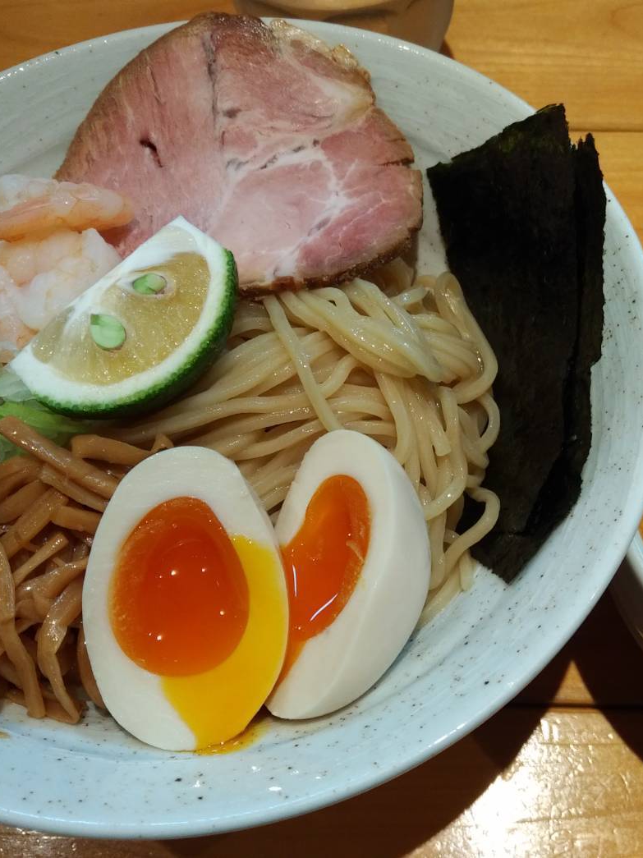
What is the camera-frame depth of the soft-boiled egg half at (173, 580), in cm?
17.9
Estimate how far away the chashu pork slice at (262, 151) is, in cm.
22.8
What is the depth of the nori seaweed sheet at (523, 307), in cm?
20.2
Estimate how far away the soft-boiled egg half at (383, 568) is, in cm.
18.2
